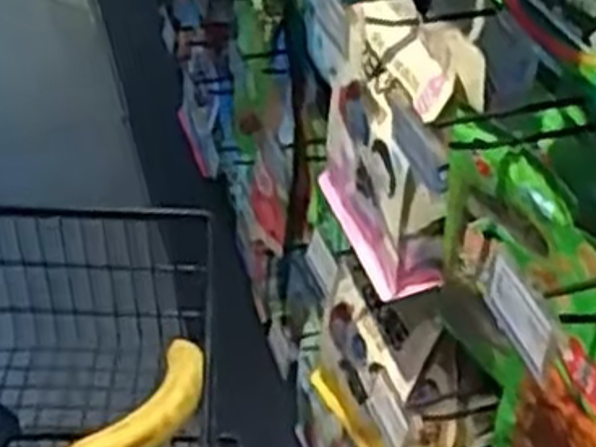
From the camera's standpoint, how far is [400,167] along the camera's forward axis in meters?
0.91

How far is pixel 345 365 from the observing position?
1272mm

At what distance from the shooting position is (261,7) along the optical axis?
4.285 ft

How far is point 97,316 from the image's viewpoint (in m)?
1.19

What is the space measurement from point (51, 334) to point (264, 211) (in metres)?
0.40

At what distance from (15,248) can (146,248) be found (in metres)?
0.13

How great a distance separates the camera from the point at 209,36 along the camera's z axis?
84.04 inches

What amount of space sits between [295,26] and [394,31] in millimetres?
408

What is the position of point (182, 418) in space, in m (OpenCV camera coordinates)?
(-0.112, 0.189, 1.096)

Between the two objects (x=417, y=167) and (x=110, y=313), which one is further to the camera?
(x=110, y=313)

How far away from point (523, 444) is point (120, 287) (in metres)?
0.49

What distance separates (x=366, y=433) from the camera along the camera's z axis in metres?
1.27

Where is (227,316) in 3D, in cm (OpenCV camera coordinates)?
(-9.0, 11.9, 144.5)

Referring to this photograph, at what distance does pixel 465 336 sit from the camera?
1.00 metres

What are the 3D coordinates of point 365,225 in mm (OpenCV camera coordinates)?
(63, 2, 1029)

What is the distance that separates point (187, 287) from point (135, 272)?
0.06 metres

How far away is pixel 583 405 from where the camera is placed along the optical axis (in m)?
0.72

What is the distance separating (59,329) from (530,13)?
2.262 ft

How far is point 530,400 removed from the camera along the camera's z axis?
2.609 ft
